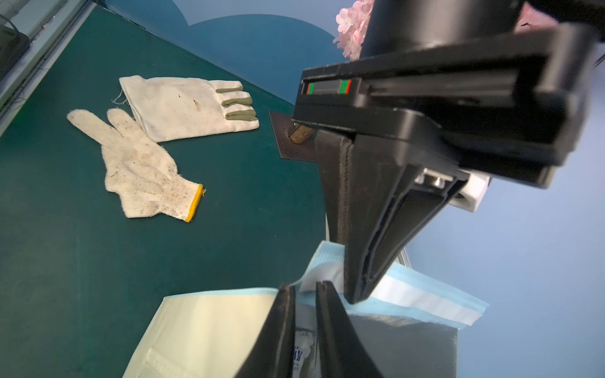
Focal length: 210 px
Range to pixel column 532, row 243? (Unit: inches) 15.4
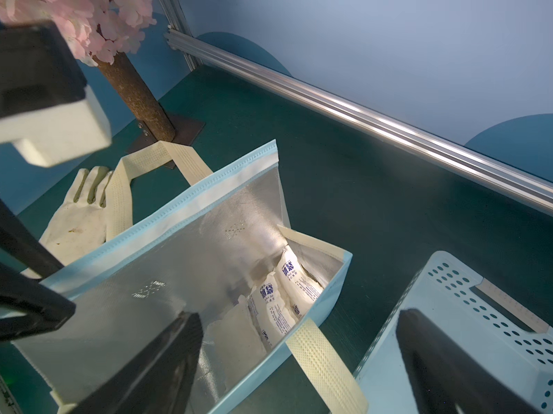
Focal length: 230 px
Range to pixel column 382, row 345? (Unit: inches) 13.9
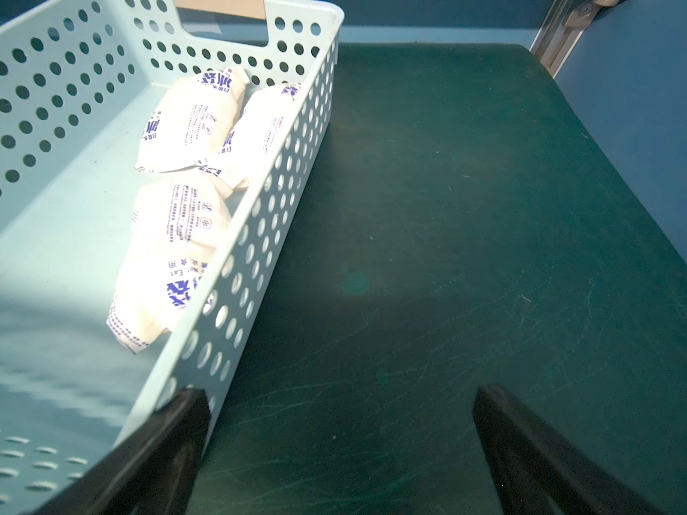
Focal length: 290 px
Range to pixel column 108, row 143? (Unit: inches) 9.4
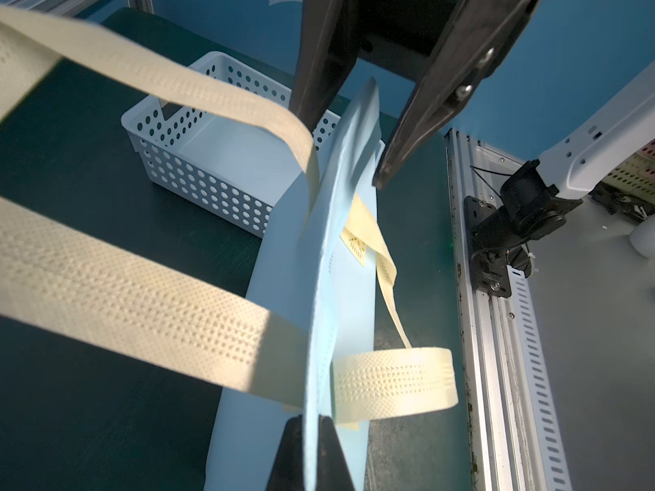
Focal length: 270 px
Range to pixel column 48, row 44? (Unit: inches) 3.1
